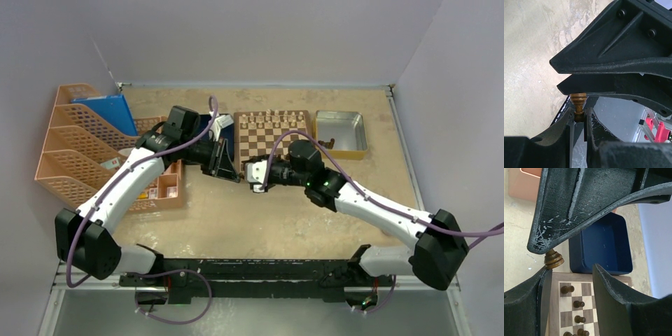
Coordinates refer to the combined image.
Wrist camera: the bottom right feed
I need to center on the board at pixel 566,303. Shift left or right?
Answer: left
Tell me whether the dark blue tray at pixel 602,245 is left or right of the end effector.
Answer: right
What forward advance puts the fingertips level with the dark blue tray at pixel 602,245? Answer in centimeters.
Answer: 24.2
